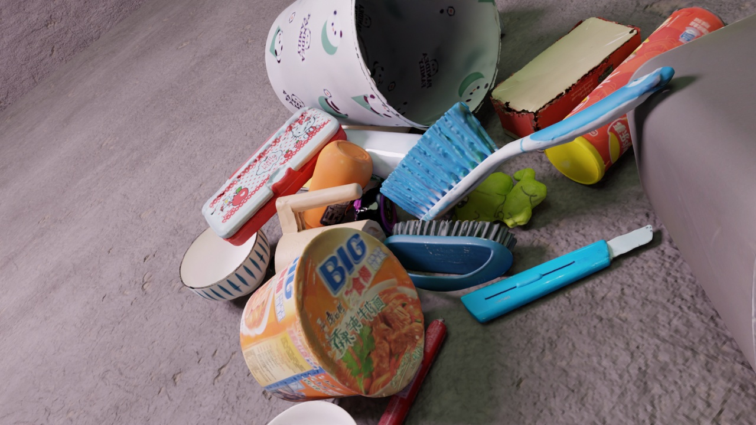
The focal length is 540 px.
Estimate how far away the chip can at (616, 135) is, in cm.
56.9
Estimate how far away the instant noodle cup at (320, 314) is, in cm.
49.8
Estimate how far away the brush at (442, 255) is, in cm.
55.2
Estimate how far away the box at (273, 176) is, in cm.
67.2
